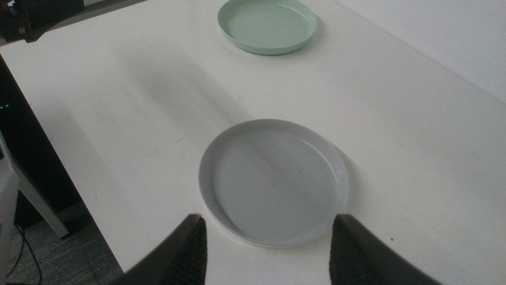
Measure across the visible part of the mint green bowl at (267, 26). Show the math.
Physical size: about 17.1 cm
Edge pixels: (220, 27), (315, 27)
Size in the image = 315 - 220 = 95 px
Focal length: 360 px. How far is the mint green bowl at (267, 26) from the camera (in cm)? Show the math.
Distance from the camera = focal length * physical size / size in the image = 360 * 17.1 / 95 = 64.8 cm
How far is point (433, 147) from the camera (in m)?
0.503
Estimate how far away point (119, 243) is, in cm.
40.9
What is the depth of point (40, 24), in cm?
38.6
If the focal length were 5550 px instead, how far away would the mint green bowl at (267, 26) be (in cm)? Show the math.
Distance from the camera = focal length * physical size / size in the image = 5550 * 17.1 / 95 = 999.0 cm
